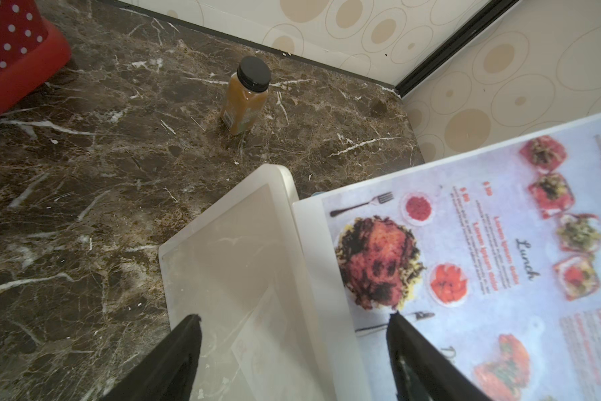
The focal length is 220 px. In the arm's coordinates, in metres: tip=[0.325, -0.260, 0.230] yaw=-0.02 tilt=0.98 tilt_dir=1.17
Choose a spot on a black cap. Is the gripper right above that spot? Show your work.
Black cap: pixel (254, 73)
Where the gripper would land: (205, 312)
Offset right in the picture: about 0.003 m
Offset up in the picture: about 0.260 m
Picture right, in the arm's axes = (cos(yaw), sin(yaw)) = (cos(-0.02), sin(-0.02)) = (1.000, -0.020)
Picture up, in the arm's axes = (-sin(yaw), cos(yaw)) = (0.020, 1.000)
Move = offset right * picture right + offset up * picture up = 0.003 * (1.000, -0.020) + 0.260 * (0.020, 1.000) = (0.008, 0.260) m
New position = tip + move = (0.325, -0.260) + (0.008, 0.260) = (0.333, 0.000) m
Length of the move = sqrt(0.008^2 + 0.260^2) = 0.260 m
Lined up (within 0.02 m)? 0.260 >= 0.02, so no
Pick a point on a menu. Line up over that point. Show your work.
Menu: pixel (474, 243)
Where the gripper would land: (205, 312)
Offset right in the picture: about 0.069 m
Offset up in the picture: about 0.032 m
Picture right, in the arm's axes = (cos(yaw), sin(yaw)) = (cos(-0.02), sin(-0.02)) = (1.000, -0.020)
Picture up, in the arm's axes = (-sin(yaw), cos(yaw)) = (0.020, 1.000)
Move = offset right * picture right + offset up * picture up = 0.069 * (1.000, -0.020) + 0.032 * (0.020, 1.000) = (0.070, 0.031) m
New position = tip + move = (0.325, -0.260) + (0.070, 0.031) = (0.395, -0.229) m
Length of the move = sqrt(0.070^2 + 0.031^2) = 0.077 m
Already lined up (within 0.02 m)? 0.077 >= 0.02, so no
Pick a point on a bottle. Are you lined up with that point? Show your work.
Bottle: pixel (247, 92)
Where the gripper would land: (205, 312)
Offset right in the picture: about 0.001 m
Offset up in the picture: about 0.246 m
Picture right, in the arm's axes = (cos(yaw), sin(yaw)) = (cos(-0.02), sin(-0.02)) = (1.000, -0.020)
Picture up, in the arm's axes = (-sin(yaw), cos(yaw)) = (0.020, 1.000)
Move = offset right * picture right + offset up * picture up = 0.001 * (1.000, -0.020) + 0.246 * (0.020, 1.000) = (0.006, 0.246) m
New position = tip + move = (0.325, -0.260) + (0.006, 0.246) = (0.331, -0.014) m
Length of the move = sqrt(0.006^2 + 0.246^2) = 0.246 m
Lined up (within 0.02 m)? 0.246 >= 0.02, so no
